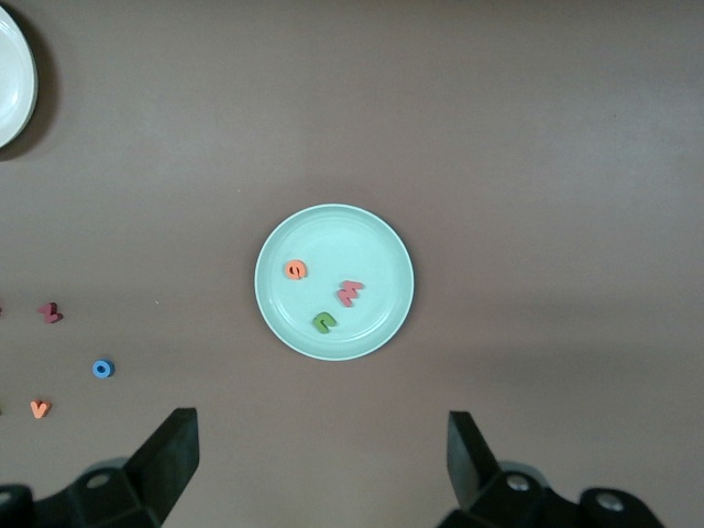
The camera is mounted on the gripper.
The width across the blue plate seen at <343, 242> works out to 197 mm.
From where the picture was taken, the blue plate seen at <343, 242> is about 542 mm away.
